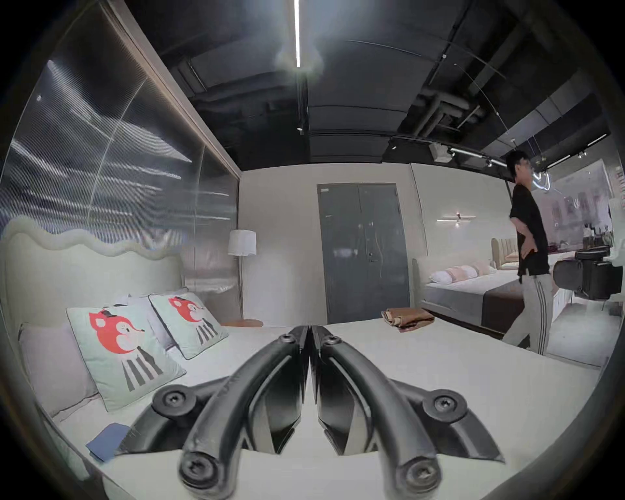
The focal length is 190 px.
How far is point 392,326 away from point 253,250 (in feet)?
5.916

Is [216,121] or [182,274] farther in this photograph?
[216,121]

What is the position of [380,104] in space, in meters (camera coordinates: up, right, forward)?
(1.770, 0.822, 1.715)

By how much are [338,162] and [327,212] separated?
99.2 centimetres

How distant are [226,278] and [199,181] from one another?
1.329 meters

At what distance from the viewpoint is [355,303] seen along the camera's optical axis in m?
2.868

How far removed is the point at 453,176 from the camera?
10.097 feet

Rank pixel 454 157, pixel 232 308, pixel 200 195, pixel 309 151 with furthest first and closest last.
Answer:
pixel 454 157 > pixel 309 151 > pixel 232 308 > pixel 200 195

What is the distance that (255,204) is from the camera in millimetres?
3015

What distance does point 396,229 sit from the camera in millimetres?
2983

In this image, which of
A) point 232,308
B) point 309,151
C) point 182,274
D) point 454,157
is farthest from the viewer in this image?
point 454,157

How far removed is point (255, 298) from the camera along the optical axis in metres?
2.820

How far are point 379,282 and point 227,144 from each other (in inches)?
157.04

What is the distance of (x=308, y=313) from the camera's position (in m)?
2.809

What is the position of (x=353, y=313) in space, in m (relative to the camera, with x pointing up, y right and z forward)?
(-1.035, 0.648, 2.852)

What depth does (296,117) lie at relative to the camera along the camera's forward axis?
2850 mm

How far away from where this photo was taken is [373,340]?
2.972ft

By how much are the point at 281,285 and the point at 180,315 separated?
2.069m

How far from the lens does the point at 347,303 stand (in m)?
2.866

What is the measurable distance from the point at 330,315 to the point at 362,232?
1444 mm

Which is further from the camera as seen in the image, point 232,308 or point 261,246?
point 261,246

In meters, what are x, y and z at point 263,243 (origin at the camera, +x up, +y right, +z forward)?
(0.092, -0.802, 2.930)
